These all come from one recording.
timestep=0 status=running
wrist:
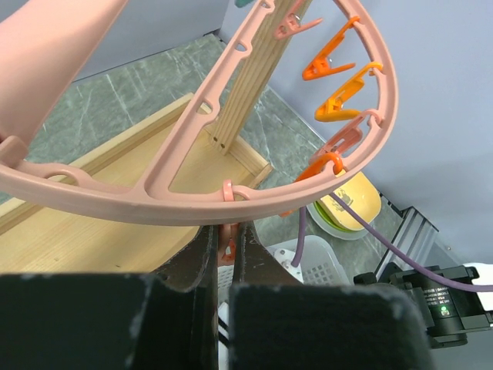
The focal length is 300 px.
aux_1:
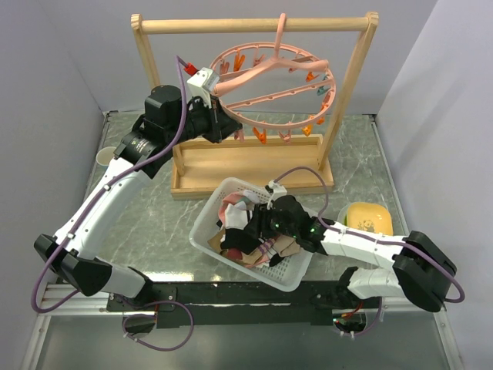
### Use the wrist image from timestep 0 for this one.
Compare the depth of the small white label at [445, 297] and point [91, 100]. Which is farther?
It's point [91, 100].

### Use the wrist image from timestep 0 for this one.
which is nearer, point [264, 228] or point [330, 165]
point [330, 165]

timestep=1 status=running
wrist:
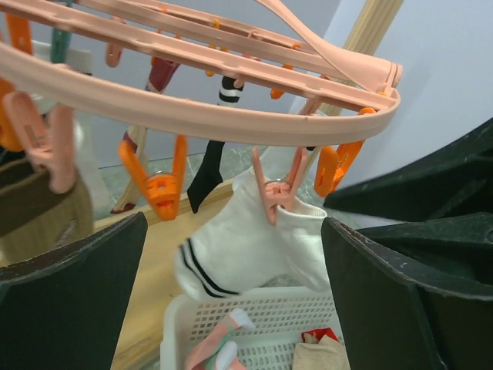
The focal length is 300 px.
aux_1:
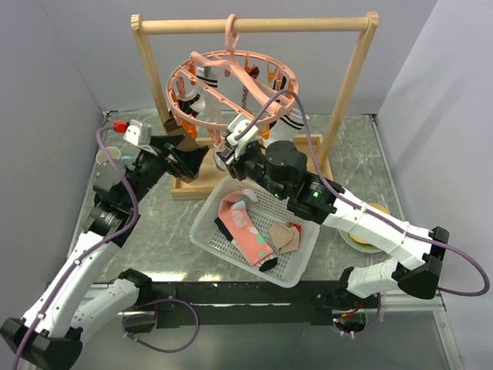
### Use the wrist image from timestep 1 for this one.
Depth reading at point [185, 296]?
Point [185, 296] sits about 409mm away.

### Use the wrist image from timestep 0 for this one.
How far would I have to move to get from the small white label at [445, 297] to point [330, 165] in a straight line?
Estimated: 281mm.

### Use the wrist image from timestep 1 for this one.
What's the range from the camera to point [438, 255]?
Depth: 150mm.

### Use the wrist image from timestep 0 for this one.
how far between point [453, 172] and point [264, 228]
I'd say 446mm.

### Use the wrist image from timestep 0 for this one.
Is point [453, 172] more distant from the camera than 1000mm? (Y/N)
N.

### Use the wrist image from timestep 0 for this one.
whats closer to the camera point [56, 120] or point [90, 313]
Point [90, 313] is closest.

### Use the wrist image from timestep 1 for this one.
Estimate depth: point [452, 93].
648mm or so.

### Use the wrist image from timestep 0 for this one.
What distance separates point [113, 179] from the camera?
532mm, roughly.

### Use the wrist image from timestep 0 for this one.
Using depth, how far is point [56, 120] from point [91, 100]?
Looks like 80mm.

